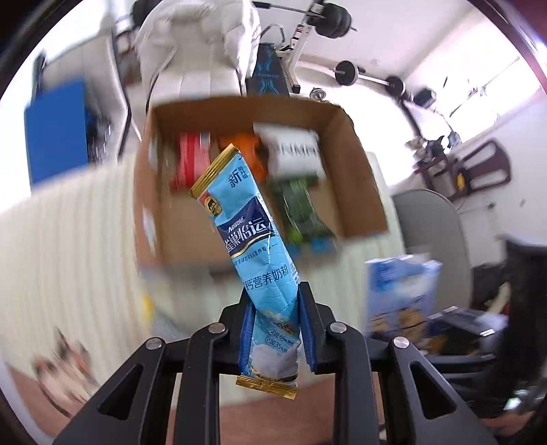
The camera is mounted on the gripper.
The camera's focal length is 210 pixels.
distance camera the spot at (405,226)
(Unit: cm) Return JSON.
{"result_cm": 43.9}
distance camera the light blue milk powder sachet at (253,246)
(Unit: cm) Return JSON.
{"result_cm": 9.5}
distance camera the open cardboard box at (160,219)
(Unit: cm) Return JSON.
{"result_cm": 30.3}
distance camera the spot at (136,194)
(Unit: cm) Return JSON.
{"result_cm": 21.8}
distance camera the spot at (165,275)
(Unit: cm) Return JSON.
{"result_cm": 29.7}
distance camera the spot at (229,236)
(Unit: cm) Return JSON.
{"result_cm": 9.7}
